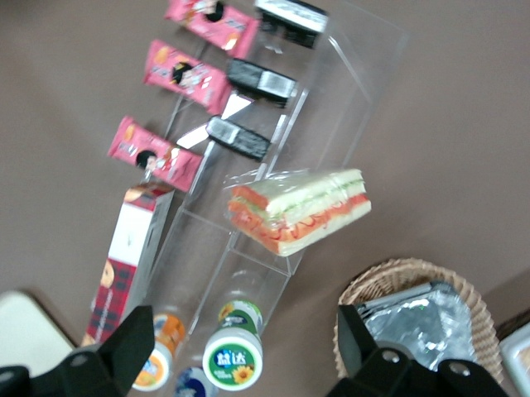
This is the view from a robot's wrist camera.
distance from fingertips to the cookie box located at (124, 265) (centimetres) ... 31
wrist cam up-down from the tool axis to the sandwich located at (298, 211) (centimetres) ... 3 up
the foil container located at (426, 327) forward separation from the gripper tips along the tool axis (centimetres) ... 30
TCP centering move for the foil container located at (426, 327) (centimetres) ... 24 right, 18 down
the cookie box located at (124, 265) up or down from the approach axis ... down
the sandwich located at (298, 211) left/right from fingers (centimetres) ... 3 right
